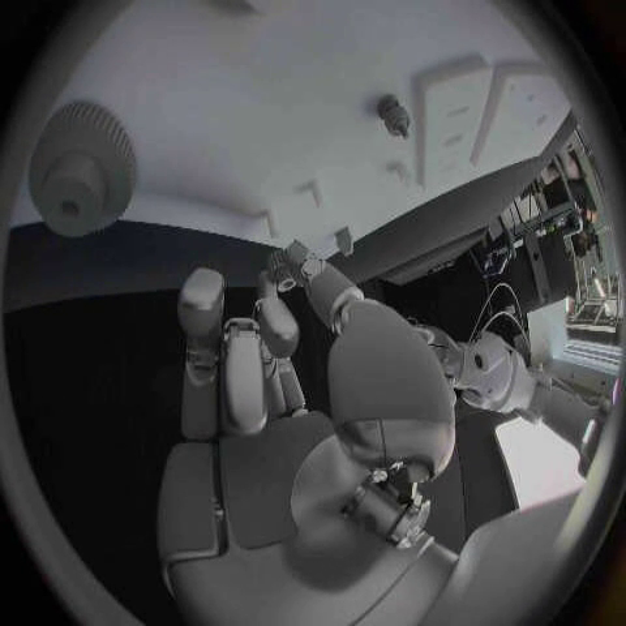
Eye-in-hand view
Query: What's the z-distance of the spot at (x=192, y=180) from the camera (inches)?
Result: 3.1
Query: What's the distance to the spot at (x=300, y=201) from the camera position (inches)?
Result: 5.4
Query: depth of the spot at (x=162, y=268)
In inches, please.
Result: 5.8
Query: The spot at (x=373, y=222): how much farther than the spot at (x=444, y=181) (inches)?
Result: 2.7
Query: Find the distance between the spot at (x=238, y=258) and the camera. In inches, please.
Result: 7.9
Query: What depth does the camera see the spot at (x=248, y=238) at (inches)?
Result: 6.3
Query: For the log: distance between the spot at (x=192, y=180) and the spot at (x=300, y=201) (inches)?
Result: 3.4
